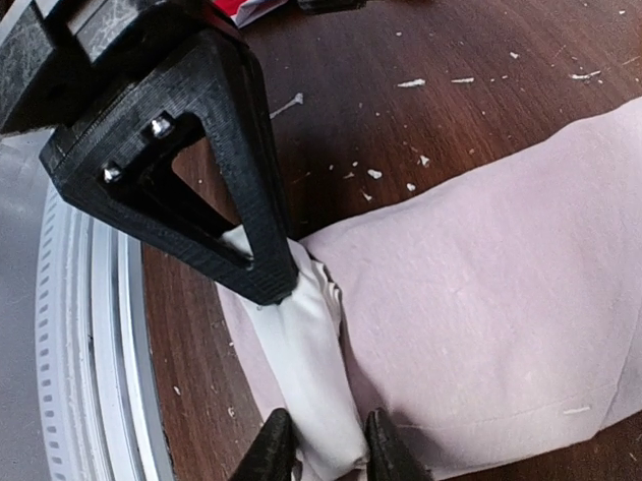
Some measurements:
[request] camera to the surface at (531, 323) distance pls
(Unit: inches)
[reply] Maybe 3 inches.
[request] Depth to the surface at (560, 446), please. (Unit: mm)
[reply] 74 millimetres.
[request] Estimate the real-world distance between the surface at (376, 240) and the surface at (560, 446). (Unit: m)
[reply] Estimated: 0.09 metres.
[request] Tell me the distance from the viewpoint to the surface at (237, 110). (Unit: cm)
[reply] About 8 centimetres.
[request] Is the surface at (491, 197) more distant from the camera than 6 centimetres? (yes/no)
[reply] yes
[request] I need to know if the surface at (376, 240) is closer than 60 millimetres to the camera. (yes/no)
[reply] no
